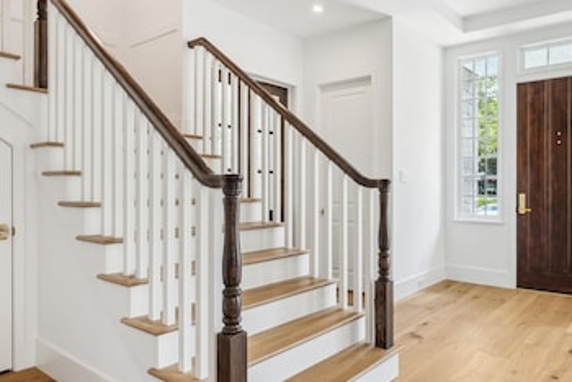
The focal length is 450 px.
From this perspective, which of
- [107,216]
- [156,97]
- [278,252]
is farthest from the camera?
[156,97]

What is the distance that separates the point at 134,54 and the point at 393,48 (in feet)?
8.23

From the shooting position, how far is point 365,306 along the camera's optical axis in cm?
289

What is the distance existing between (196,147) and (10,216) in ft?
4.38

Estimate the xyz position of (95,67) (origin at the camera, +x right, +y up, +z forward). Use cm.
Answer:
(-101, 67, 252)

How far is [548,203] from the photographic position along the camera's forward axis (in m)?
4.42

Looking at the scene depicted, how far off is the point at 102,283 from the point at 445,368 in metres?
2.09

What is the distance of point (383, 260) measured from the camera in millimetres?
2678

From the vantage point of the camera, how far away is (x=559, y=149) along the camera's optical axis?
4330 mm

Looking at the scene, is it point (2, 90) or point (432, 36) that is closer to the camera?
point (2, 90)

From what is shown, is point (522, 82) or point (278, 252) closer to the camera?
point (278, 252)

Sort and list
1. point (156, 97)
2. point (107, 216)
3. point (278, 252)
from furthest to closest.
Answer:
1. point (156, 97)
2. point (278, 252)
3. point (107, 216)

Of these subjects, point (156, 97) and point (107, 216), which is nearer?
point (107, 216)

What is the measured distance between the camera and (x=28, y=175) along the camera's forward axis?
2949 mm

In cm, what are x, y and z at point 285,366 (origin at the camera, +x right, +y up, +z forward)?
(1, -89, 226)

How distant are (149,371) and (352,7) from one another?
3.41m

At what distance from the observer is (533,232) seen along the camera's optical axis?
14.8 ft

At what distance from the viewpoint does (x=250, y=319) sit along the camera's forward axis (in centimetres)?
242

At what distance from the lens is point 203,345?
6.15ft

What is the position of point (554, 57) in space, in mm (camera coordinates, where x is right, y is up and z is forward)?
(2811, 1389, 4396)

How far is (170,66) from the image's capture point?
4017 millimetres

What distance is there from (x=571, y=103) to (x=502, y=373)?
3.00m

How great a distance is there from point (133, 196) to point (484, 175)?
4.01 metres
